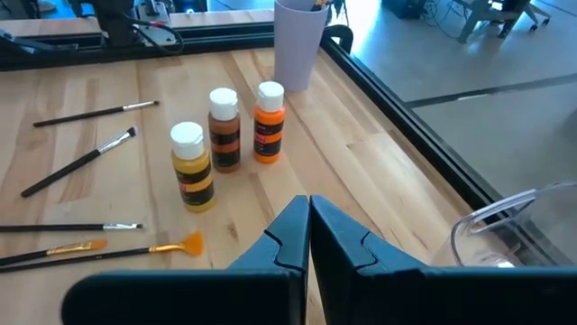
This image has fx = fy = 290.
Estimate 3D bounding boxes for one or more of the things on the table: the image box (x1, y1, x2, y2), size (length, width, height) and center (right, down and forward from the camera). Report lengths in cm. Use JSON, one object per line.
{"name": "yellow paint bottle", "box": [170, 122, 215, 213], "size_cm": [3.1, 2.8, 9.9], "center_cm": [-8.9, 1.2, 27.9]}

